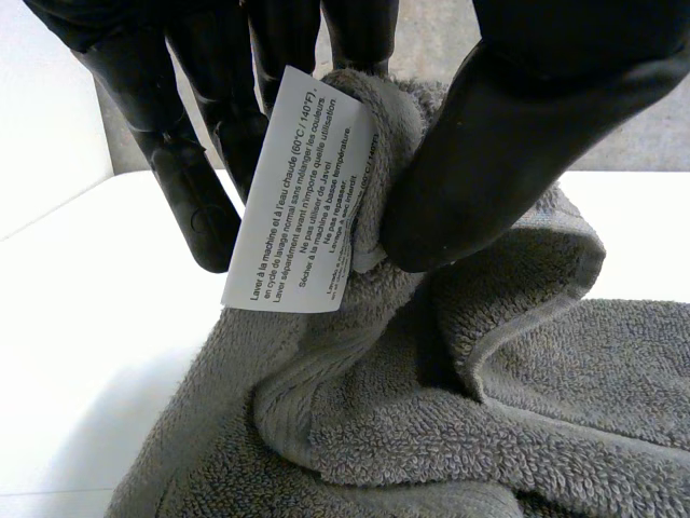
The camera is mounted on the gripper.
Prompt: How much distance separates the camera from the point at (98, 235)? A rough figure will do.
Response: ~43 cm

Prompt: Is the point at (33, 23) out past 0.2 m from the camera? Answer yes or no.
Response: Yes

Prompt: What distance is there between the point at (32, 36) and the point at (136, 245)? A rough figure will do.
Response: ~28 cm

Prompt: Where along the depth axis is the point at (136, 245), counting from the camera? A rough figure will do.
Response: ~41 cm

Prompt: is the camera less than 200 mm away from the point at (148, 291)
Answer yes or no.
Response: No

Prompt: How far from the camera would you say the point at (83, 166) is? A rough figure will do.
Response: ~55 cm

